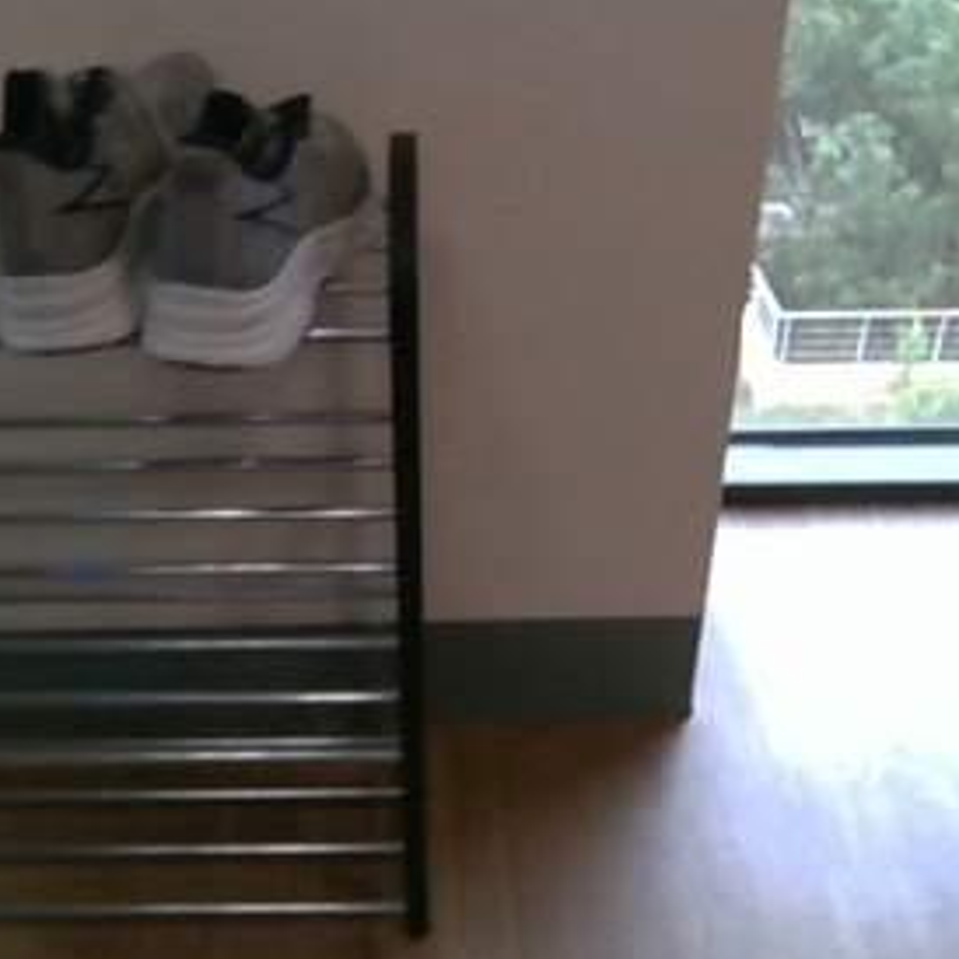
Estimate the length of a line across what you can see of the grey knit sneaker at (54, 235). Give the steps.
Physical size ≈ 15.6 cm
Opposite edges: (18, 349), (106, 72)
Apparent size = √((106 − 18)² + (349 − 72)²) = 291 px
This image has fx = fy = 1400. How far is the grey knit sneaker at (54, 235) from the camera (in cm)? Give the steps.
Distance from the camera = focal length × physical size ÷ apparent size = 1400 × 15.6 ÷ 291 = 75.1 cm
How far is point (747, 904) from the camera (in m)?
1.005
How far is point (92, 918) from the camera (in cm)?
101.1
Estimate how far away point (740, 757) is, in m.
1.140
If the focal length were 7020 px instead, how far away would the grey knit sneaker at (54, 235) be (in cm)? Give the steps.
Distance from the camera = focal length × physical size ÷ apparent size = 7020 × 15.6 ÷ 291 = 376.3 cm
